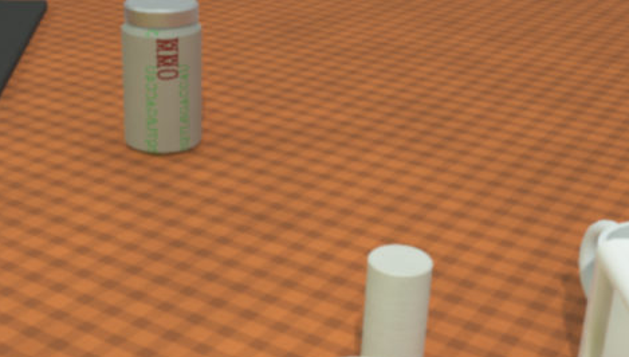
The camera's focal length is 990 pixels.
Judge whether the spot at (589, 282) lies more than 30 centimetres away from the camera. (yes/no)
yes
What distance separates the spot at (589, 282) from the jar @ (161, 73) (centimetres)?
The estimated distance from the jar @ (161, 73) to the spot at (589, 282) is 33.9 centimetres.
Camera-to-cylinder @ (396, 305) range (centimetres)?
In this image, the depth of the cylinder @ (396, 305) is roughly 45.7 centimetres.
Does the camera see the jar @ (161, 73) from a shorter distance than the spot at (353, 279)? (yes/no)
no
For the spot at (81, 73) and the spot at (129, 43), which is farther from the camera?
Of the spot at (81, 73) and the spot at (129, 43), the one sitting further away is the spot at (81, 73).
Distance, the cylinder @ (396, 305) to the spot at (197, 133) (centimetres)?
The distance of the cylinder @ (396, 305) from the spot at (197, 133) is about 34.7 centimetres.
